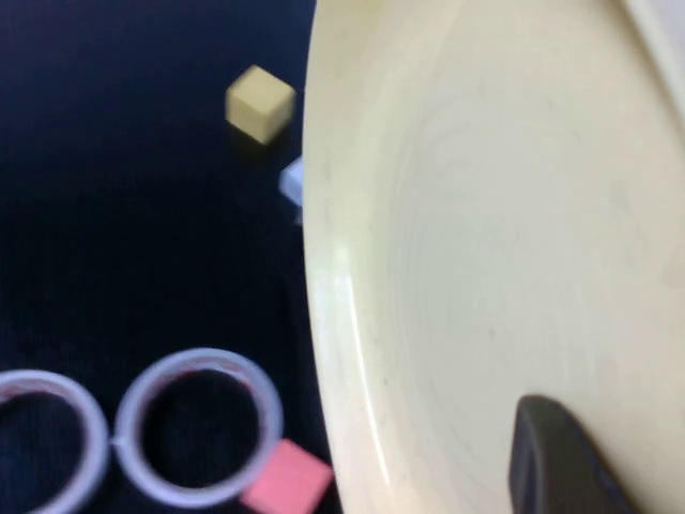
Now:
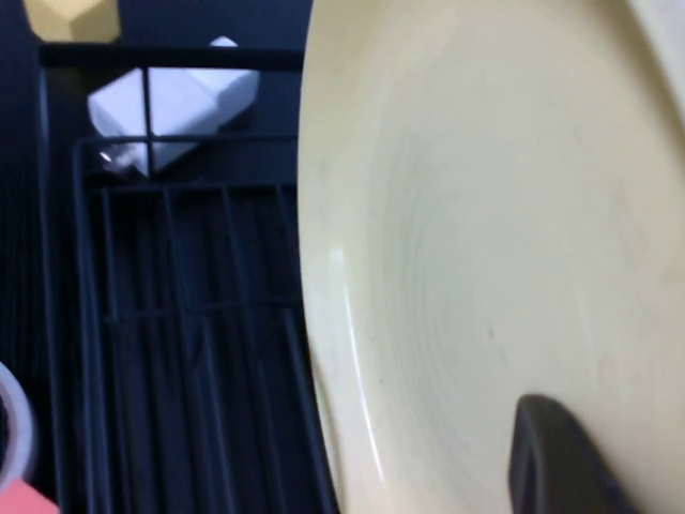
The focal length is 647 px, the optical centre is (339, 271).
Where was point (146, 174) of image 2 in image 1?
hidden
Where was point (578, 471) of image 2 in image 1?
on the gripper
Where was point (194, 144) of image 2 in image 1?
hidden
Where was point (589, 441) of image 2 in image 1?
on the gripper
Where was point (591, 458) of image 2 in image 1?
on the gripper
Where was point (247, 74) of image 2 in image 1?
hidden
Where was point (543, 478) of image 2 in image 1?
on the gripper
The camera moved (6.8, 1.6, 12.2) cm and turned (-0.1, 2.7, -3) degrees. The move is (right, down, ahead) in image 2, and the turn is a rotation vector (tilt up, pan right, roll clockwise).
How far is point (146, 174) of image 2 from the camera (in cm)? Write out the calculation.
In image 1: hidden, so can't triangulate
Depth by eye ~ 35.4 cm
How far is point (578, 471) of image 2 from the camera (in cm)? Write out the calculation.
In image 1: it moves with the camera, so can't triangulate
Depth by eye ~ 8.8 cm
